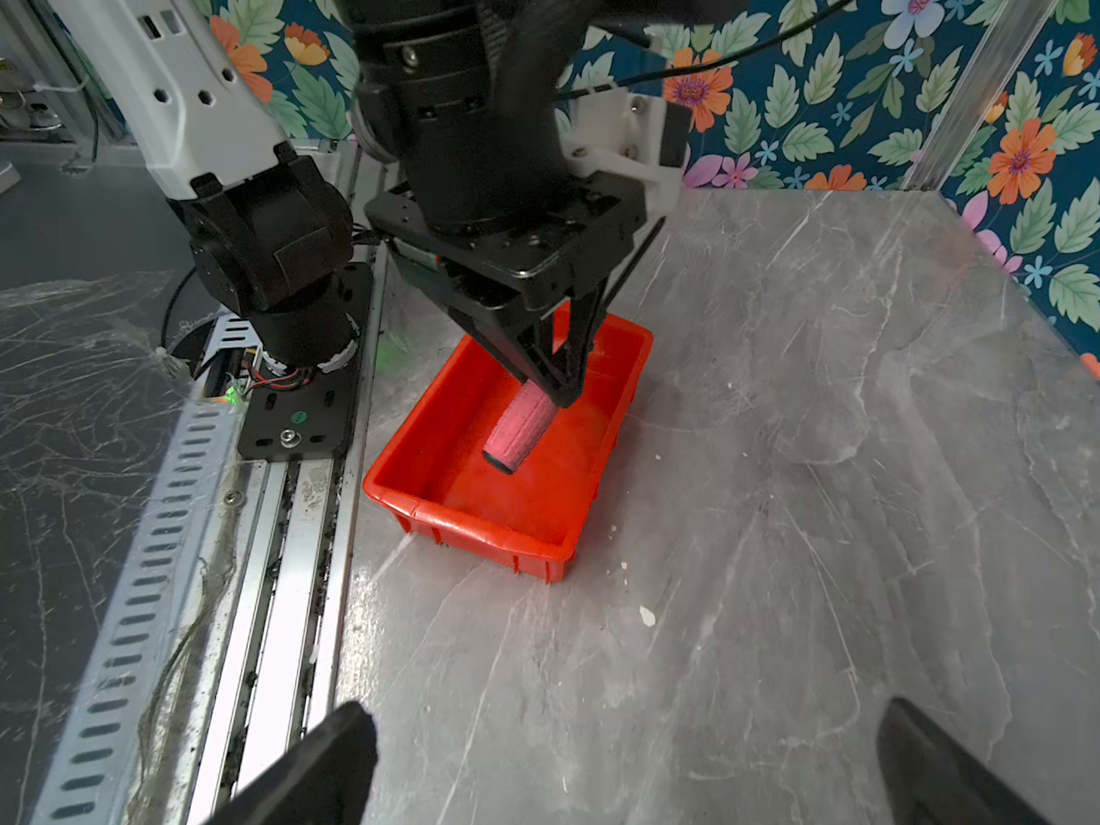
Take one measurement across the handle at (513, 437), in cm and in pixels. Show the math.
Actual size ~ 4.5 cm
Endpoints: (494, 464), (545, 394)
Size in the image = sqrt((545 - 494)**2 + (464 - 394)**2) = 87 px
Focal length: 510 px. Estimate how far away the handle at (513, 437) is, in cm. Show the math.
Distance from the camera = focal length * actual size / size in the image = 510 * 4.5 / 87 = 26.4 cm
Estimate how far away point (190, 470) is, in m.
0.368
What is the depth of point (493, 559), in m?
0.353
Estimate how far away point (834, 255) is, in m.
0.635
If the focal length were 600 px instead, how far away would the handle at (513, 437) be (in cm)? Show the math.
Distance from the camera = focal length * actual size / size in the image = 600 * 4.5 / 87 = 31.0 cm
